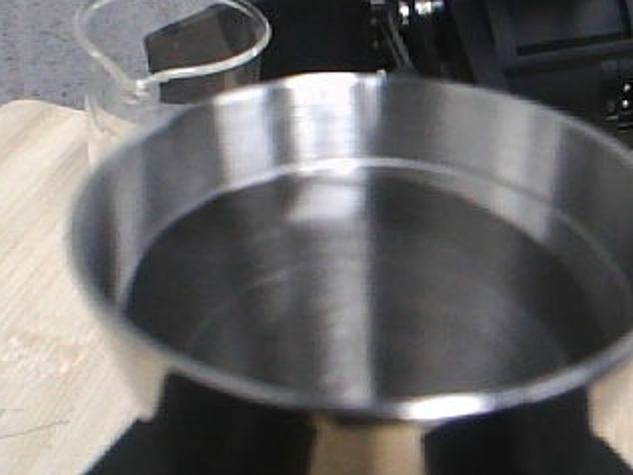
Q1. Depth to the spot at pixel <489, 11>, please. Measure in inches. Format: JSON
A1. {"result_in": 10}

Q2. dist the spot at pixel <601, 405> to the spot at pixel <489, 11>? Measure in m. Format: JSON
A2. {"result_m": 0.20}

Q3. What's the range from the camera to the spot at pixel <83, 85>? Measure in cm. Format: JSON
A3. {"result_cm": 38}

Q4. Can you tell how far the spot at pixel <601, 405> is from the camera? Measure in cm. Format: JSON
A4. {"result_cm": 7}

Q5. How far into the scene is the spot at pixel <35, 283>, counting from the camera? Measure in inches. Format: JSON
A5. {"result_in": 10}

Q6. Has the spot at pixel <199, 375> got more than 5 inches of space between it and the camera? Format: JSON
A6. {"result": false}

